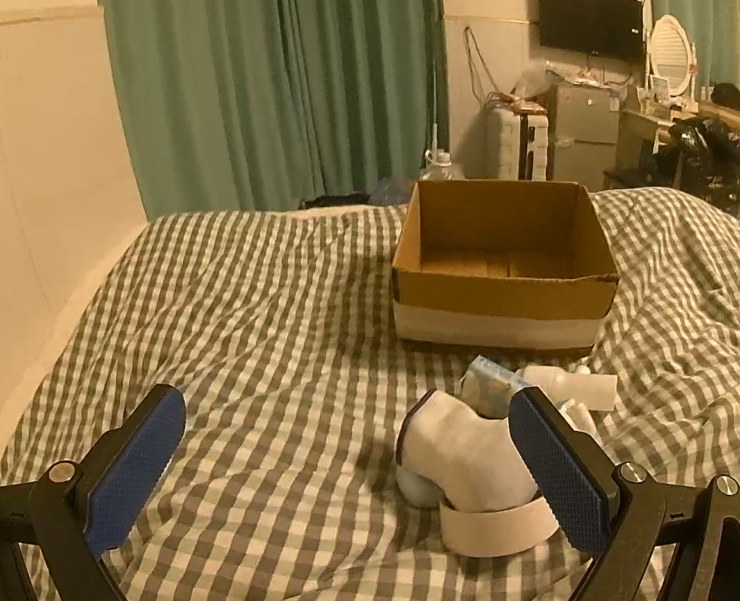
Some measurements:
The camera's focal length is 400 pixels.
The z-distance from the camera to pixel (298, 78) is 2.042 m.
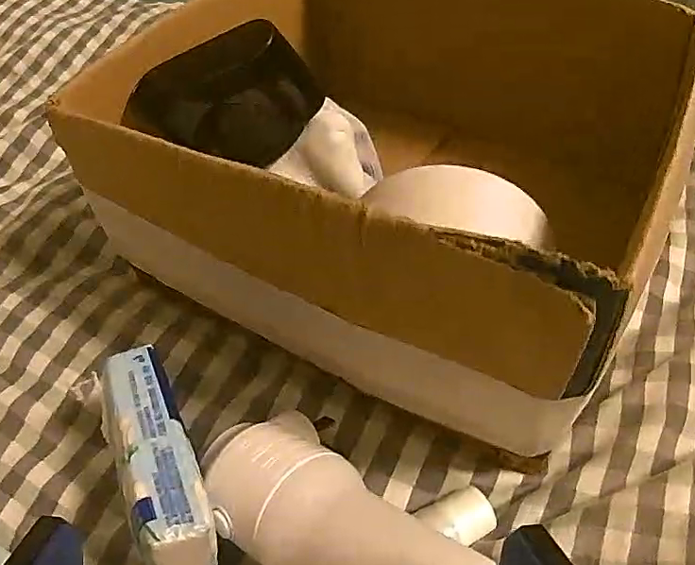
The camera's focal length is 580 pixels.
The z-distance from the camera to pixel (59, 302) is 0.260 m.
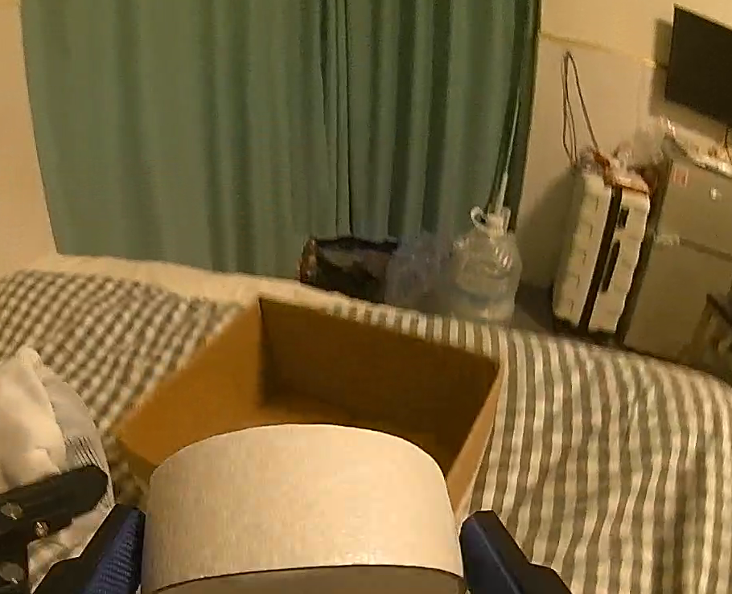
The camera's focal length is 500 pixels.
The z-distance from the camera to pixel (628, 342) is 1.845 m.
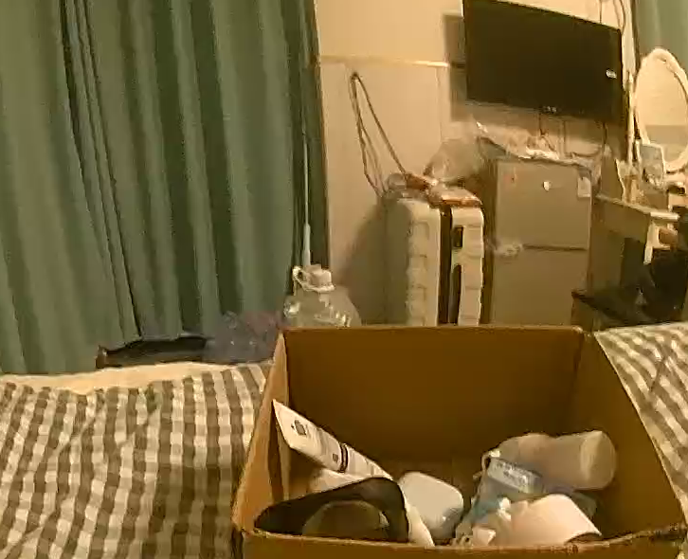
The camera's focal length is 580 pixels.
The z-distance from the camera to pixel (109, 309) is 2.191 m.
